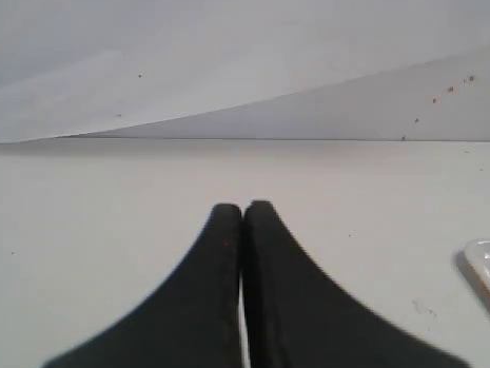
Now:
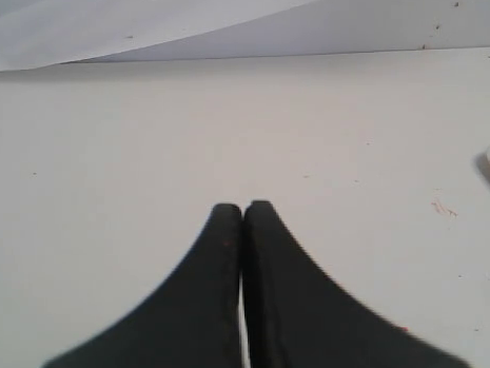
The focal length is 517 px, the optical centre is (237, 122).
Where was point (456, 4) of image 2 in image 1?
[434, 100]
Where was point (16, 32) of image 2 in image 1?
[11, 105]
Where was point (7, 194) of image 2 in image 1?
out of view
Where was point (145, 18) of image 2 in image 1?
[139, 98]
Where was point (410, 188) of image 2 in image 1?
[391, 284]
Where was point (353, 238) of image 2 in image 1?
hidden
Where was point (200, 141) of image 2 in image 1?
[186, 225]
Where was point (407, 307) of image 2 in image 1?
out of view
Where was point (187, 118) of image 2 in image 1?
[173, 200]
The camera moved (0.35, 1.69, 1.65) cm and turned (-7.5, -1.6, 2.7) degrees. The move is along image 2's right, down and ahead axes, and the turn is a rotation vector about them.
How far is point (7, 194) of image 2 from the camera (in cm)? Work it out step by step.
Match in image 1: out of view, so can't triangulate
Depth by eye ≈ 45.3 cm
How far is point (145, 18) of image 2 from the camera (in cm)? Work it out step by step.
Match in image 1: (139, 98)
Lens distortion: small
Corrected for the turn = (139, 98) rotated by (7.5, 1.6, -2.7) degrees = (150, 34)
Parallax in y = 34 - 18 = 16 px
Pixels from centre = 34 - 122 = -88 px
Depth = (focal length · move down - pixels from centre · move ahead) / parallax = (517 · 1.69 - (-88) · 1.65) / 16 = (873.73 - (-145.2)) / 16 = 1018.93 / 16 = 63.7 cm
